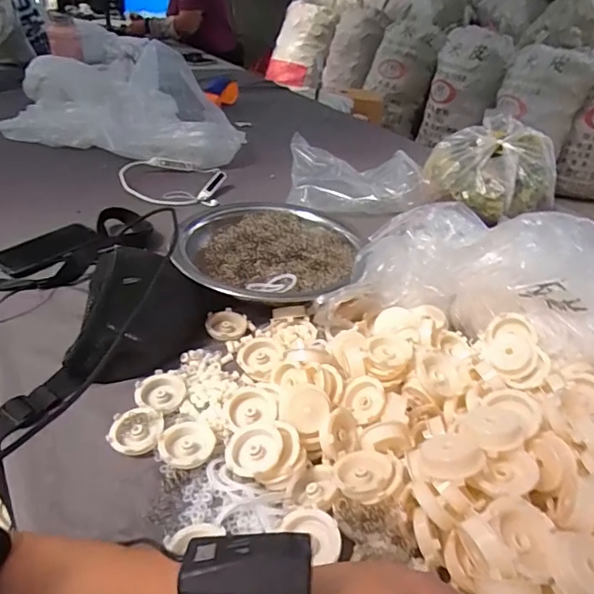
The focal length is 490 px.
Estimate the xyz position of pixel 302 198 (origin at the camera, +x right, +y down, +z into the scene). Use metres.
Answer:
(0.012, -0.209, 1.047)

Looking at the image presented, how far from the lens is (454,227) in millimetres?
655

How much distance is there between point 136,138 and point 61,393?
0.823m

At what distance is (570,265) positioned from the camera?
54.6 cm

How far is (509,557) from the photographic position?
0.346 m

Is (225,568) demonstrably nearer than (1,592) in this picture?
Yes

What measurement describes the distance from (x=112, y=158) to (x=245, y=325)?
754mm

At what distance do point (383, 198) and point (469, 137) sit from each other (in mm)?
229

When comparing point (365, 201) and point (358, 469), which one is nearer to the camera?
point (358, 469)

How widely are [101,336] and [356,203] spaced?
62.8cm

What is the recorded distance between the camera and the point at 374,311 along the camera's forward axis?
2.203 ft

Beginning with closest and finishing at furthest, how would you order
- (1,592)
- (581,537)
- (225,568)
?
1. (225,568)
2. (1,592)
3. (581,537)

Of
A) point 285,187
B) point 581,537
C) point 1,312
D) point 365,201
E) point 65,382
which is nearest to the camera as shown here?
point 581,537

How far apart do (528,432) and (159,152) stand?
98.7cm

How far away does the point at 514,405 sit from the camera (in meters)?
0.463

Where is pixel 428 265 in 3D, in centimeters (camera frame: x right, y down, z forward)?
(17.0, -4.0, 63.8)

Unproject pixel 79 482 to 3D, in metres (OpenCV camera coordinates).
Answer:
(-0.206, 0.176, 0.465)

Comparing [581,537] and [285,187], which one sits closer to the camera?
[581,537]

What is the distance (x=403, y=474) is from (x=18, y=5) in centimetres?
241.1

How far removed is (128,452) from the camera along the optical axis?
1.612ft

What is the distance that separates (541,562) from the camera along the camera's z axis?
1.193 feet

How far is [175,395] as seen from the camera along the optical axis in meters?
0.565

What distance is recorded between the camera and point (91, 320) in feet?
1.790
